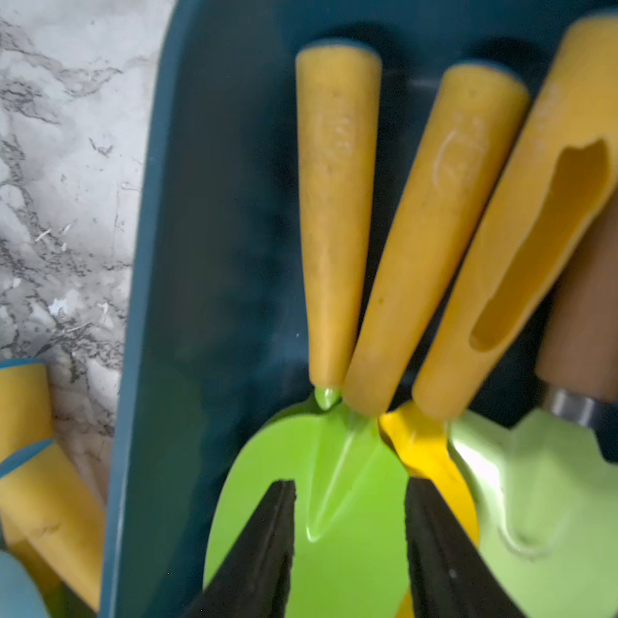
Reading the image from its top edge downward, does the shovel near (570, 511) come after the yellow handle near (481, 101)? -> yes
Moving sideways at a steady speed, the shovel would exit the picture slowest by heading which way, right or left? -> left
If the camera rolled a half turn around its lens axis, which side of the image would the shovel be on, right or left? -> left
